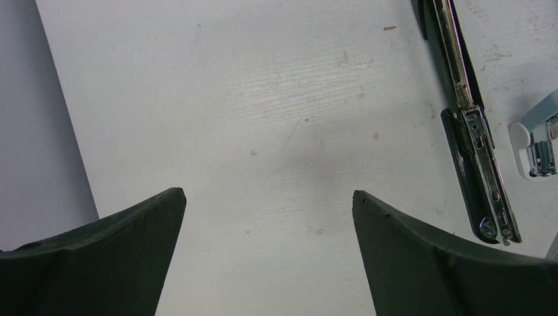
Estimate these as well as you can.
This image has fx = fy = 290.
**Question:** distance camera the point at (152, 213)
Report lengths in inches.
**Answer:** 4 in

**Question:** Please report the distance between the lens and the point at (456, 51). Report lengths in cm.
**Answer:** 26 cm

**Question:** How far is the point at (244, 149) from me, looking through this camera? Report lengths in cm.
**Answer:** 33 cm

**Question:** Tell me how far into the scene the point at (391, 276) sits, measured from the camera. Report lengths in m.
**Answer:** 0.10 m

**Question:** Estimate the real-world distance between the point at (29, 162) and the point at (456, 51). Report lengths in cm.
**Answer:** 46 cm

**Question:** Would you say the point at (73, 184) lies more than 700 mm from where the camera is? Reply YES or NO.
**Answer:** NO

